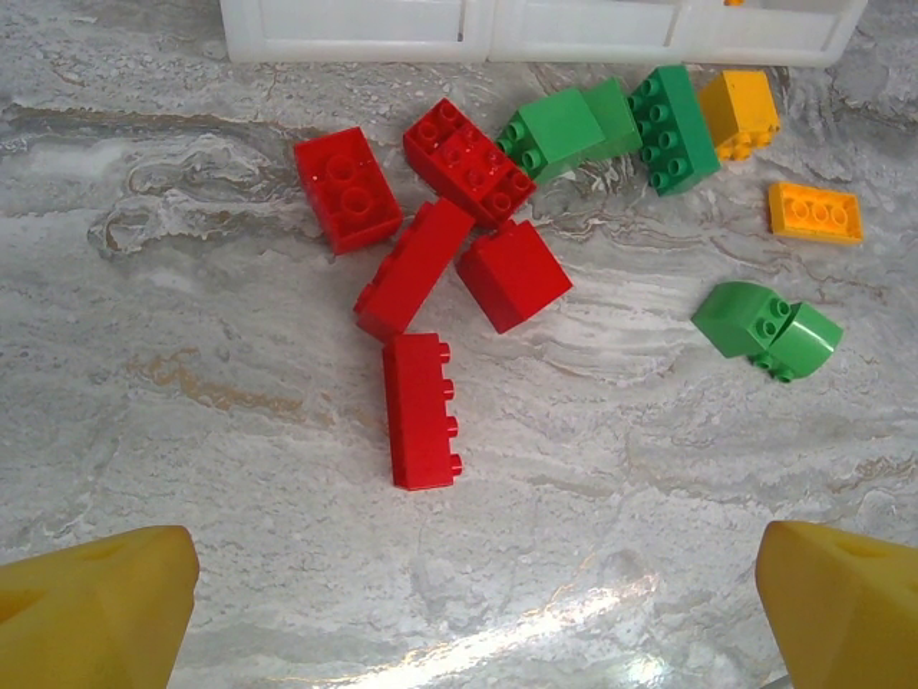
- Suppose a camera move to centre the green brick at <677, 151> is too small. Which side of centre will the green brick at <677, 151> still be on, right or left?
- right
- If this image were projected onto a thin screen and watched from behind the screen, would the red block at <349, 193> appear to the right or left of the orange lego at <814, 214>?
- right
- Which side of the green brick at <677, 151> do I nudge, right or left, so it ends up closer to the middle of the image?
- right
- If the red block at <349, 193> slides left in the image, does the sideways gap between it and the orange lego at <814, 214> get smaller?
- no
